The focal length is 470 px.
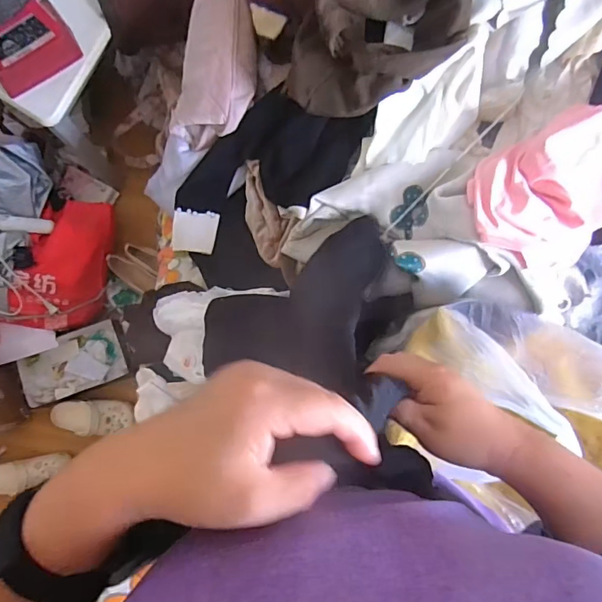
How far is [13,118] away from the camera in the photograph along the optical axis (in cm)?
125.5

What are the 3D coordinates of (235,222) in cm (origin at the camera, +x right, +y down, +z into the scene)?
(-12.0, -13.9, 84.9)

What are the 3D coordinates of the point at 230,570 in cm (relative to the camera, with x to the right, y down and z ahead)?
(-3.0, 11.5, 19.0)

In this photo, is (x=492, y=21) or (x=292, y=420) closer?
(x=292, y=420)

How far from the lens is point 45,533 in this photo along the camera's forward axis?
8.37 inches

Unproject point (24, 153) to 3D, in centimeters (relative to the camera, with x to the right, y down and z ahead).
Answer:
(-68.9, -36.3, 114.5)

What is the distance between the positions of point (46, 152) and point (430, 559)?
1.46 meters

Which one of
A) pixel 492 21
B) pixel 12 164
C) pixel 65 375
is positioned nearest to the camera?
pixel 492 21

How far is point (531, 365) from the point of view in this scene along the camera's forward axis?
58.3 centimetres

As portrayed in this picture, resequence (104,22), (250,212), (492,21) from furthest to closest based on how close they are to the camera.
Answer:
(104,22) > (250,212) > (492,21)

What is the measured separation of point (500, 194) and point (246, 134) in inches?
16.66

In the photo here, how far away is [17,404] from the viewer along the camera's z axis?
1214 millimetres

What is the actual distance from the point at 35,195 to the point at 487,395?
46.39 inches

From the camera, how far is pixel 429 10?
0.68 m

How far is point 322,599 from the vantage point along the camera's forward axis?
0.592 feet

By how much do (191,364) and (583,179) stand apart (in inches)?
25.31

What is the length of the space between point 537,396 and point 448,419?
136 millimetres

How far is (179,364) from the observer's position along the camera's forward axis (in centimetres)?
80.3

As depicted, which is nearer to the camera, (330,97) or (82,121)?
(330,97)

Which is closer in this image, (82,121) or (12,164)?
(12,164)

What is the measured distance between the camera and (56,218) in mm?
1217

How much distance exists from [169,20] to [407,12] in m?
0.60

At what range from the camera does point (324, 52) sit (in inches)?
27.61
